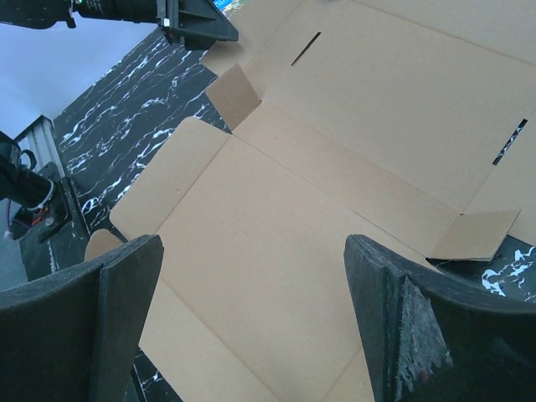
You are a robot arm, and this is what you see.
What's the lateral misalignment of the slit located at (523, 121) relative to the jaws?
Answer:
right 26.6cm
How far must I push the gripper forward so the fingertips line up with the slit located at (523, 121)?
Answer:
18.3cm
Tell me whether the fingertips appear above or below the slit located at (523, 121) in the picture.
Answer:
below
